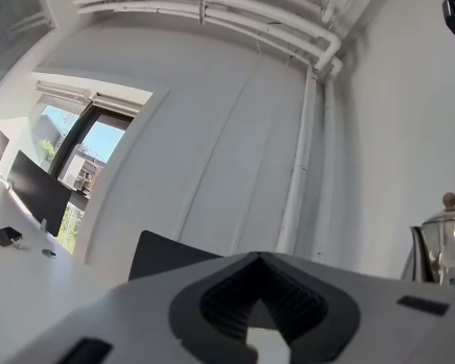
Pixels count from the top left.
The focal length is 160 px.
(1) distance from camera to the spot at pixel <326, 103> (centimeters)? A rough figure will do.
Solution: I'd estimate 109 cm.
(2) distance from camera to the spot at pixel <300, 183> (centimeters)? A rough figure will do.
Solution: I'd estimate 81 cm.
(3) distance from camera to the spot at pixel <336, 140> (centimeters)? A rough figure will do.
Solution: I'd estimate 105 cm.
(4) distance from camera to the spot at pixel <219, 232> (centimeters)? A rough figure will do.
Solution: I'd estimate 80 cm.
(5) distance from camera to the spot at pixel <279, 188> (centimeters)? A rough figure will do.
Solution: I'd estimate 89 cm.
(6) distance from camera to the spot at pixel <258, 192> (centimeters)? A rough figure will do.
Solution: I'd estimate 88 cm.
